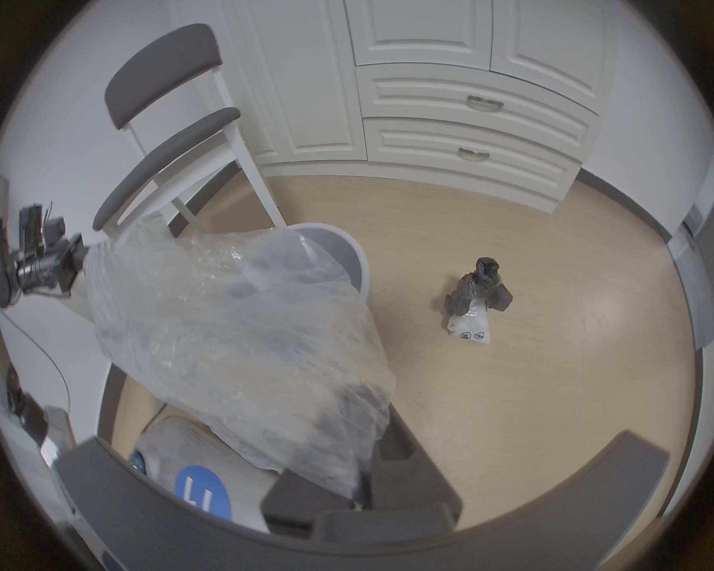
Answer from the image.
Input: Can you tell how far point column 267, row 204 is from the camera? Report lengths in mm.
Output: 396mm.
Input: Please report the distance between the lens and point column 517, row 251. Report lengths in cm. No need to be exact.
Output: 50cm.
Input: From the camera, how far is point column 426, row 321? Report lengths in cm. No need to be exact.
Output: 44cm.
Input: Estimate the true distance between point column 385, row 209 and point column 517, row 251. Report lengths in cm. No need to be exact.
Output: 46cm.
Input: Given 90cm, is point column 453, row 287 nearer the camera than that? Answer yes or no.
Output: Yes.
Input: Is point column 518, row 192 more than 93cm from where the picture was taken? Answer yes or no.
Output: No.
